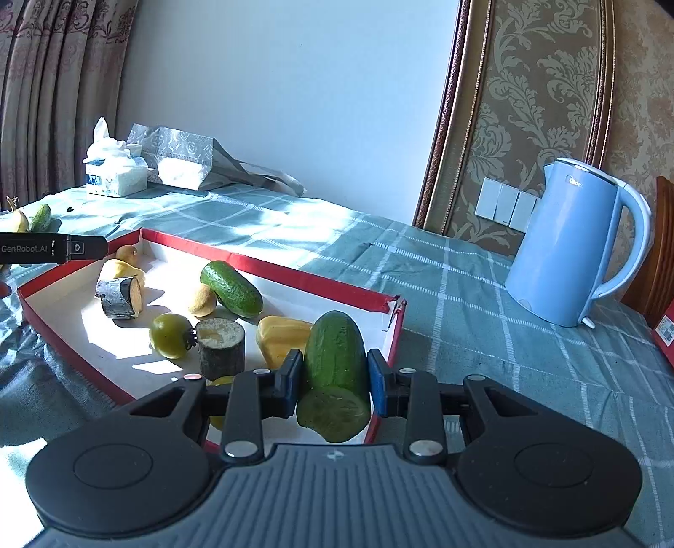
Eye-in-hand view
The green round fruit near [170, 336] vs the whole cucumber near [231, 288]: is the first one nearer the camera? Yes
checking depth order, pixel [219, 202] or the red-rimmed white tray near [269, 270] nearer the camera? The red-rimmed white tray near [269, 270] is in front.
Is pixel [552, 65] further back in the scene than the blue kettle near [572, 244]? Yes
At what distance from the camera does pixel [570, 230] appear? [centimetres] 34.6cm, roughly.
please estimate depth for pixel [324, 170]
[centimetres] Its depth is about 77.8cm.
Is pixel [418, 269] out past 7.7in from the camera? Yes
